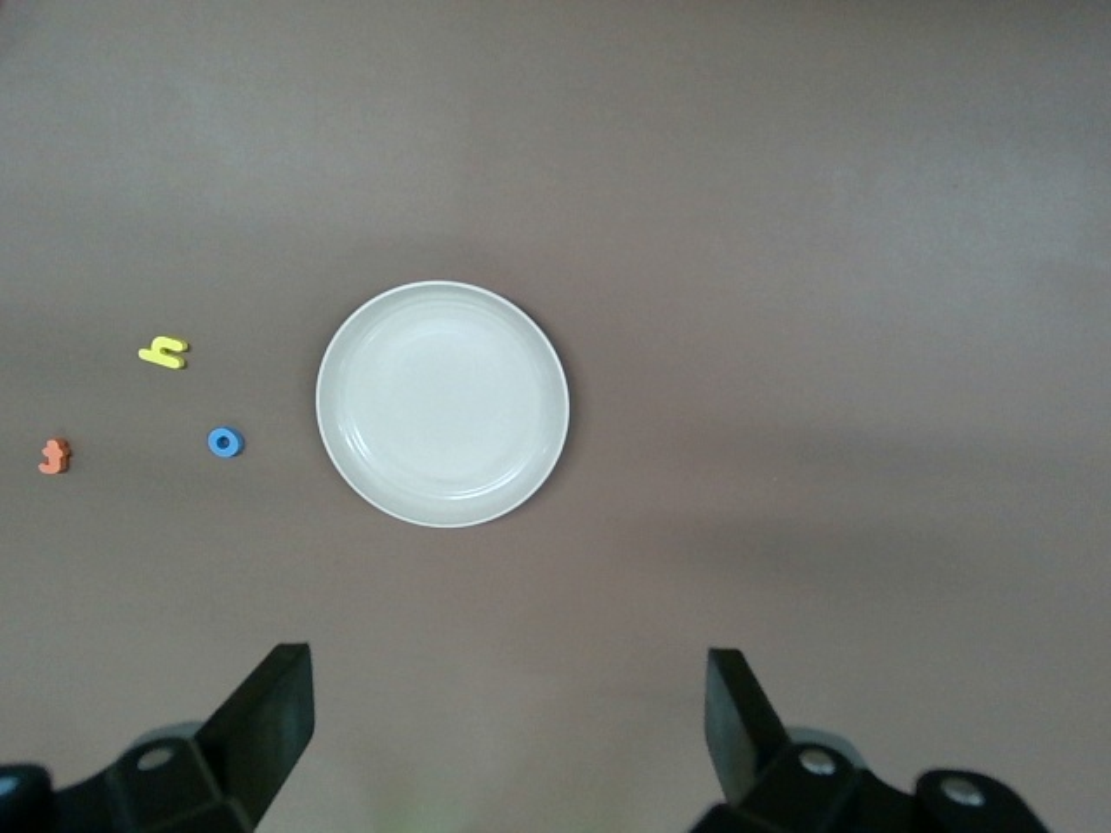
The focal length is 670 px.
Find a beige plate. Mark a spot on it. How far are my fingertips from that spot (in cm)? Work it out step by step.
Where the fingertips would meet: at (515, 663), depth ~ 16.4 cm
Beige plate: at (443, 405), depth ~ 55.1 cm
Ahead = object depth - fingertip depth = 55.1 - 16.4 = 38.7 cm
Right of the fingertips ~ -8.4 cm
Down from the fingertips ~ -7.1 cm
Distance = sqrt(ahead**2 + right**2 + down**2) = sqrt(38.7**2 + (-8.4)**2 + (-7.1)**2) = 40.2 cm
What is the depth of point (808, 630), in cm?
59.7
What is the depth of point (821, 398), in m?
0.552
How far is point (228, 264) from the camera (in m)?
0.531
